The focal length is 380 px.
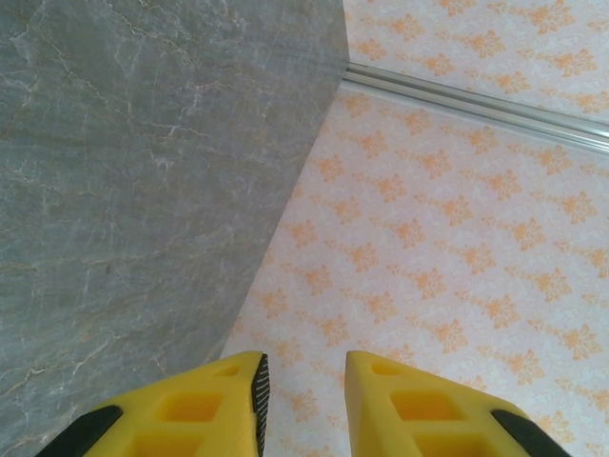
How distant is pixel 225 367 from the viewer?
8.0 centimetres

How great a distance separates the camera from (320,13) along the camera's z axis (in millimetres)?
515

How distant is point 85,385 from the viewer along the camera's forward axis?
1.112ft

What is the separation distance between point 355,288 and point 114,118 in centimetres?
51.2

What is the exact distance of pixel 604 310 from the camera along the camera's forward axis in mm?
595

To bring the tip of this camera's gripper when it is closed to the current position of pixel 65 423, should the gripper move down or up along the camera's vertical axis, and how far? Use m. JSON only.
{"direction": "down", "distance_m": 0.139}

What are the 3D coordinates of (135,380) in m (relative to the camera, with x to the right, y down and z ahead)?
(-0.184, 0.169, 0.415)

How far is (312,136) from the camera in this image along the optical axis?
2.193ft

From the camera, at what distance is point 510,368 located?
0.606m

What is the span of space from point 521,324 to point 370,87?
1.679ft

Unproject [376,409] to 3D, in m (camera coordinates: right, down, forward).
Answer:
(0.013, 0.031, 0.063)

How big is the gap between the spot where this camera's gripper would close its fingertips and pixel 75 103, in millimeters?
229

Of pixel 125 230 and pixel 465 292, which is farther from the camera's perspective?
pixel 465 292

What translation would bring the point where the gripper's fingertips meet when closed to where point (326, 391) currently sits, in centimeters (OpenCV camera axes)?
(4.6, 24.9, 55.9)

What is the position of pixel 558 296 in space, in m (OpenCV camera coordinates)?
(0.427, 0.111, 0.613)

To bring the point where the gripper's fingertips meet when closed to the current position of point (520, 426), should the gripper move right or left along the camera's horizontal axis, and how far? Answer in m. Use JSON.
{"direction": "right", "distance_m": 0.034}

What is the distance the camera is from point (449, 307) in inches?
25.33

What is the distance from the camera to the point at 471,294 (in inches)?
25.23

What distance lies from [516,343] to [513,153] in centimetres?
33.1

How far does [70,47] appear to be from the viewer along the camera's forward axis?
0.715 ft

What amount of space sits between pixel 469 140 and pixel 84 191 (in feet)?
2.137

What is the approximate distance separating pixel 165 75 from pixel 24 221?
0.148 metres

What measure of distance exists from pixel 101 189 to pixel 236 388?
0.254 m

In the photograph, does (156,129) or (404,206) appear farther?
(404,206)

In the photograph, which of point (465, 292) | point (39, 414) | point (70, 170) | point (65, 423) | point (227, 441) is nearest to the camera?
point (227, 441)

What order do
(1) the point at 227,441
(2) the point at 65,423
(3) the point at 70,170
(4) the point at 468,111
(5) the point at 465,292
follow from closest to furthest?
(1) the point at 227,441 → (3) the point at 70,170 → (2) the point at 65,423 → (5) the point at 465,292 → (4) the point at 468,111

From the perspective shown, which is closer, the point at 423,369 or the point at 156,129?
the point at 156,129
